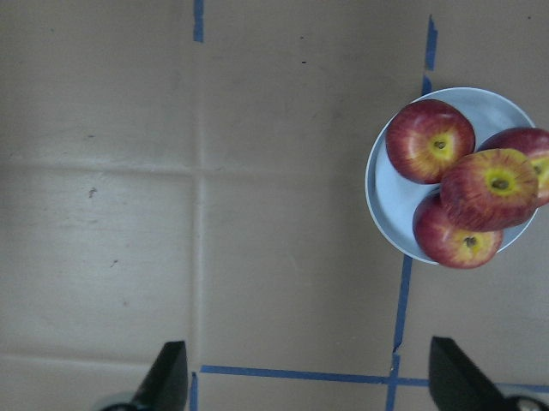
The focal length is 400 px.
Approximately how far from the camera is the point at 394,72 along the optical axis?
400 mm

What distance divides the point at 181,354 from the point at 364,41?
0.36m

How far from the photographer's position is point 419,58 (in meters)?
0.40

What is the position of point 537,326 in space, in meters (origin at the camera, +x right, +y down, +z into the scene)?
(0.295, 0.136, 0.447)

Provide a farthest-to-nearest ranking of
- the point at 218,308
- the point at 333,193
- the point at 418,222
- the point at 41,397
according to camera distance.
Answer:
1. the point at 41,397
2. the point at 218,308
3. the point at 333,193
4. the point at 418,222

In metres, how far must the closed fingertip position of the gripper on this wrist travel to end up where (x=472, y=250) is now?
0.26

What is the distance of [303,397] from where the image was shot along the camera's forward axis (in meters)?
0.47

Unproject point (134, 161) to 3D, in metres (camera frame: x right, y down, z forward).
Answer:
(-0.151, -0.049, 0.426)

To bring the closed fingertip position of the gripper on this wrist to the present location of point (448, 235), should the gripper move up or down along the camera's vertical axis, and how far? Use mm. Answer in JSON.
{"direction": "up", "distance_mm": 32}

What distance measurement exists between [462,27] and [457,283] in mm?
267

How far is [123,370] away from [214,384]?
0.11 m

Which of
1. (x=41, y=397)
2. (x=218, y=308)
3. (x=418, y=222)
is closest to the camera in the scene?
(x=418, y=222)

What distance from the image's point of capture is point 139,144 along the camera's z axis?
42.2 centimetres

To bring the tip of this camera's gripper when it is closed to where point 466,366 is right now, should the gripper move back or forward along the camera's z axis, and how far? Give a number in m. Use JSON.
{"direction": "back", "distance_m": 0.039}

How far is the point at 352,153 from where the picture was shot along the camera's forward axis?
41.7 cm

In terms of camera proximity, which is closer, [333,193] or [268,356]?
[333,193]

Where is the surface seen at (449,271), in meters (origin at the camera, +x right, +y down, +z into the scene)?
(0.191, 0.071, 0.438)

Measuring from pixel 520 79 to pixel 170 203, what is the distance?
382mm

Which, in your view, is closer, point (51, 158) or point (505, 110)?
point (505, 110)

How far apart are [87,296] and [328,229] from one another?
0.937ft

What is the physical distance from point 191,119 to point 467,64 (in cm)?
28.4

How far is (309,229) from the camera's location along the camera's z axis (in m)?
0.43

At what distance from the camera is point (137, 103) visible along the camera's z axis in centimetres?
41.4

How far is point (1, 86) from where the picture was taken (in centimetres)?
41.5

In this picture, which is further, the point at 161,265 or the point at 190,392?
the point at 190,392

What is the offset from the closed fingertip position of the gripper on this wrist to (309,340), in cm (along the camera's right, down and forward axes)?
(2.7, 9.7, 29.9)

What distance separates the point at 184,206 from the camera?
43.4 centimetres
